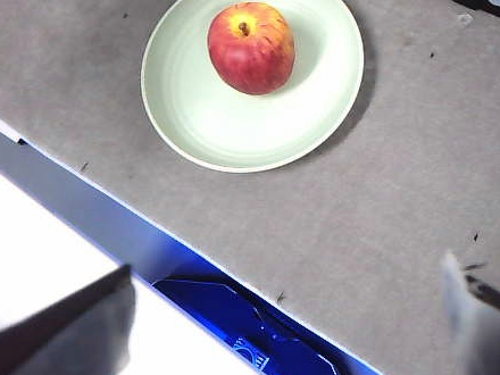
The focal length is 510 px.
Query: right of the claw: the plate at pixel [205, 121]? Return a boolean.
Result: False
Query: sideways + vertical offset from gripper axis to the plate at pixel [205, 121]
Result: Left 7.8 cm / down 4.5 cm
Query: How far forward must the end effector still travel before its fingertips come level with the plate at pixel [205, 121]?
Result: 33.5 cm
